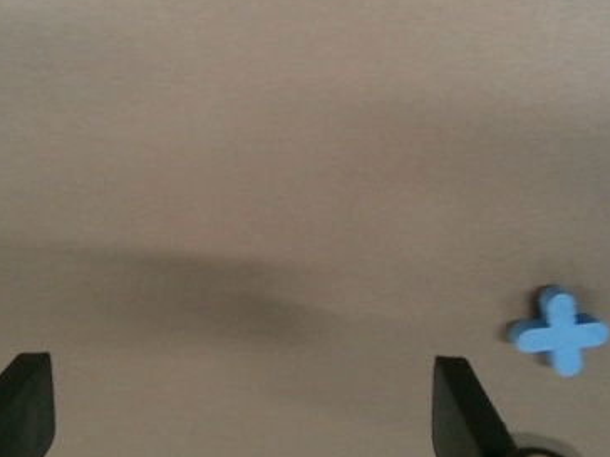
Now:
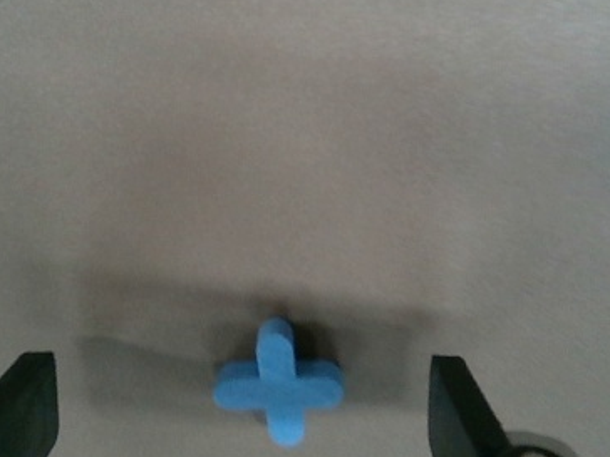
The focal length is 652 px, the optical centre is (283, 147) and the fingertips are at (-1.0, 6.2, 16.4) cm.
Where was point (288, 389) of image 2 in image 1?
[570, 334]
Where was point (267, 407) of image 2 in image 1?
[555, 349]
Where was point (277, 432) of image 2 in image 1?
[562, 367]
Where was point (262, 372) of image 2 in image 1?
[552, 323]
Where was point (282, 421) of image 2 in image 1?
[565, 358]
